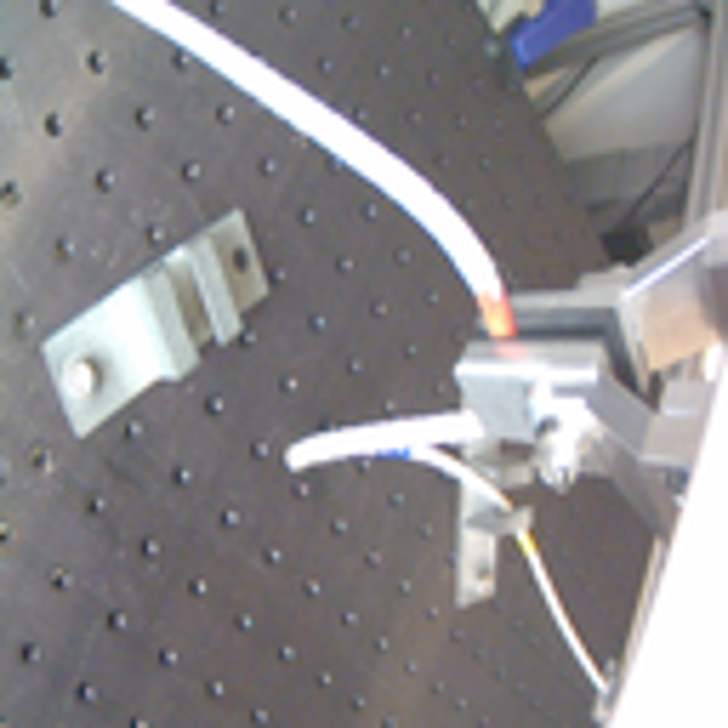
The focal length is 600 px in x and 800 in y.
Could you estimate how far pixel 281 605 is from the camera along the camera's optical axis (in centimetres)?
25.3

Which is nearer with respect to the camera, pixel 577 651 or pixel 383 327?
pixel 383 327

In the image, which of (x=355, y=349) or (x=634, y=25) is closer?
(x=355, y=349)

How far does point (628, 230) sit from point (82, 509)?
0.933 meters

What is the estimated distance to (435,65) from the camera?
308mm

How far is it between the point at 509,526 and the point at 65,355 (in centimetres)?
22.3

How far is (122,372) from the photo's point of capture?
20.8 centimetres

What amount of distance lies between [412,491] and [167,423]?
0.131 metres

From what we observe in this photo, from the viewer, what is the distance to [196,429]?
0.229 metres

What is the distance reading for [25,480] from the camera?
0.188 metres

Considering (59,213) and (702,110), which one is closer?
(59,213)

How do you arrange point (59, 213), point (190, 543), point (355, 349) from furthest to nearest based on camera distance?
1. point (355, 349)
2. point (190, 543)
3. point (59, 213)

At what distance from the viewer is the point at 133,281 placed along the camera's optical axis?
8.39 inches

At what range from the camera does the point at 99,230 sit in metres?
0.205

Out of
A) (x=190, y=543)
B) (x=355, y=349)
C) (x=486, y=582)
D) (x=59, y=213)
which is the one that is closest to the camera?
(x=59, y=213)

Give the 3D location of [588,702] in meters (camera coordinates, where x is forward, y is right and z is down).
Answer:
(0.415, 0.179, 0.198)

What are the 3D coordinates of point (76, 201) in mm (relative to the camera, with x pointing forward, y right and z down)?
(199, -103, -44)

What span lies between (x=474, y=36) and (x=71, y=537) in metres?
0.289

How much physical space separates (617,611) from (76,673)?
1.307 feet

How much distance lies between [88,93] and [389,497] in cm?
19.3

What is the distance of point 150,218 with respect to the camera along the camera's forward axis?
0.217 meters

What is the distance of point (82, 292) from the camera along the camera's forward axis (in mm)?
201

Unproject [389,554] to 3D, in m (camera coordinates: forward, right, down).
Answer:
(0.291, 0.015, 0.072)
